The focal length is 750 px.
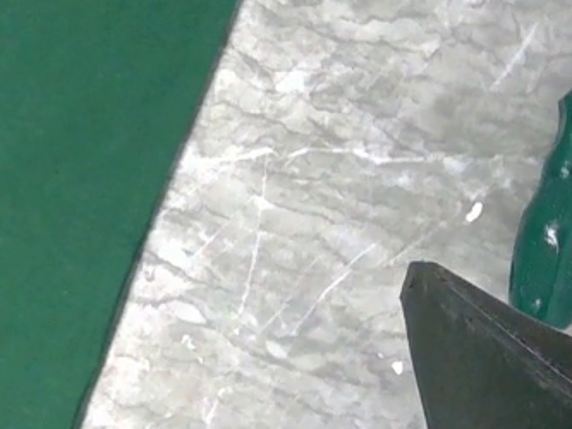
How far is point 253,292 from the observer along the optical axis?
0.312 meters

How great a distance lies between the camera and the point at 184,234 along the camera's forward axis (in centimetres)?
31.4

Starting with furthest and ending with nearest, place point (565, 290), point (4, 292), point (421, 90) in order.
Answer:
point (4, 292)
point (421, 90)
point (565, 290)

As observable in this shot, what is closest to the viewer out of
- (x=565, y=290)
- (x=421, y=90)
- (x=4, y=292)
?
(x=565, y=290)

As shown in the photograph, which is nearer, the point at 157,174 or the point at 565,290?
the point at 565,290

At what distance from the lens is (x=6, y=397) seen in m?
0.324

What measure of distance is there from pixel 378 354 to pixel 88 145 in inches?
5.89

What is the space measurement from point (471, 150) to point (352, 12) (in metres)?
0.072

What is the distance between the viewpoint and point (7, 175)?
32.0 centimetres

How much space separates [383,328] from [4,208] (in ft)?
0.562

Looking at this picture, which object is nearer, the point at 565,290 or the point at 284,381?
the point at 565,290

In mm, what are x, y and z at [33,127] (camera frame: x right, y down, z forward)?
(-111, -38, 317)

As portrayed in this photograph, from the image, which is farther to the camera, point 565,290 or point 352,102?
point 352,102

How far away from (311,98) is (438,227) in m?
0.072

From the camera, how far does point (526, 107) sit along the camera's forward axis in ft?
0.969

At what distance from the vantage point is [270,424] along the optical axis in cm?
31.3

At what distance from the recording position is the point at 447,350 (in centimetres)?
12.6

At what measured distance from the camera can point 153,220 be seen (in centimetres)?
31.5

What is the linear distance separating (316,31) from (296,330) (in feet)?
0.402

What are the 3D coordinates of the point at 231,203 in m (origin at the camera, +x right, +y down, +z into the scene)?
(-0.024, -0.005, 0.311)

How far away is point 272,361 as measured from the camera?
1.025 feet

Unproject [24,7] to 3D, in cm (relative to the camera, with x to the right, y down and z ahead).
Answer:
(-11.4, -9.0, 31.2)

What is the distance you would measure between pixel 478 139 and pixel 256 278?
104 millimetres
